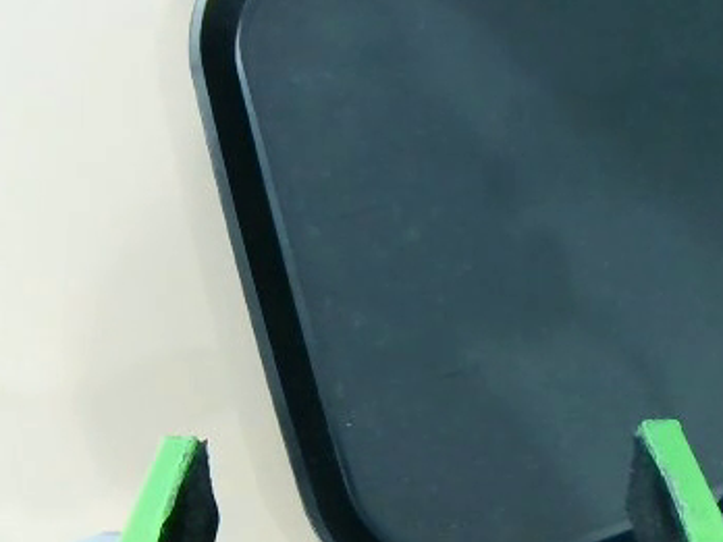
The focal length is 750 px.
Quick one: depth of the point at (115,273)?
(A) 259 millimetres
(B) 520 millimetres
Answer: (A)
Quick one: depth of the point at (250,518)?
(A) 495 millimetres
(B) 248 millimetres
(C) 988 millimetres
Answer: (B)
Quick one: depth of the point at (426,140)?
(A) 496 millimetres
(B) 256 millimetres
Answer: (B)
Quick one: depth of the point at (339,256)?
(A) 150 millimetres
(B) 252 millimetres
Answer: (B)
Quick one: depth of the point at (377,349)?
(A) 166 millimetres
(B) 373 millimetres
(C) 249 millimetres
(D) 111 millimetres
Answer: (C)
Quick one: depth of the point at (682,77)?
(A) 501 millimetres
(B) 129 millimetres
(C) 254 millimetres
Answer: (C)
